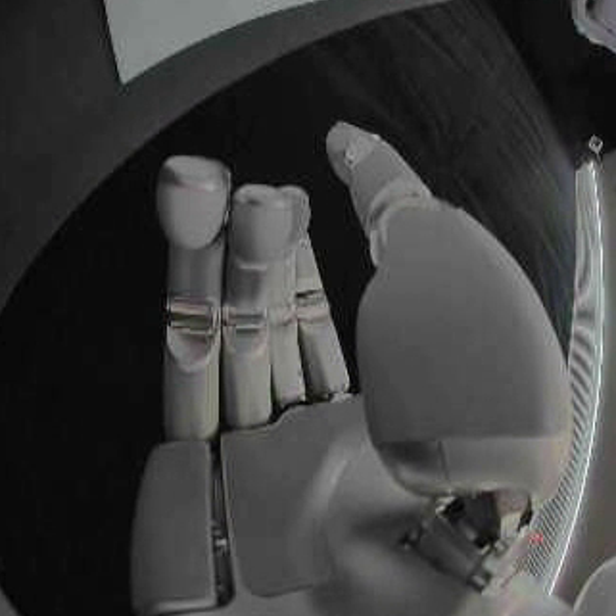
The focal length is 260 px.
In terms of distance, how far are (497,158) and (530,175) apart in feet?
1.58

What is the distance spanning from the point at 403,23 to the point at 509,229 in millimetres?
995

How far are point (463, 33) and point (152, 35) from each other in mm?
1855

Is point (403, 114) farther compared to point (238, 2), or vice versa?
point (403, 114)

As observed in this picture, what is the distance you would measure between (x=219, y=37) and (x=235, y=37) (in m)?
0.02

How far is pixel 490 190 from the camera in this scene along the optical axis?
3.209 ft

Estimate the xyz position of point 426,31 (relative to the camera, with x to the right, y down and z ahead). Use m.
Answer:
(0.573, -1.115, 0.888)

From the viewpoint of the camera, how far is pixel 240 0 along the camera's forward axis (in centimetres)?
13.6

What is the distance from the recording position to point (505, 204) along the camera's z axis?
1.03 m

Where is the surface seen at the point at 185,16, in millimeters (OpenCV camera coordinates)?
(-92, -149, 118)

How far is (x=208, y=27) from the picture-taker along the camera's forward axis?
0.14 m

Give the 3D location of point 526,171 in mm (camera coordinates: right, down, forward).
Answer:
(1413, -666, 1169)

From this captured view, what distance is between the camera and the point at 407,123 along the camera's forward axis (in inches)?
31.59

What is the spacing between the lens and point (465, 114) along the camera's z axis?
0.95 meters

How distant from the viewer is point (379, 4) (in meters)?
0.27

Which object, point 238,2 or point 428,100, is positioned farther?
point 428,100

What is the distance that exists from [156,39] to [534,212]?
1.89 metres

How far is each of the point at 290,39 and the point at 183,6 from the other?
165mm

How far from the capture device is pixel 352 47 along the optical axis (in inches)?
28.64

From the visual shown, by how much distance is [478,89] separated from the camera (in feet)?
3.34
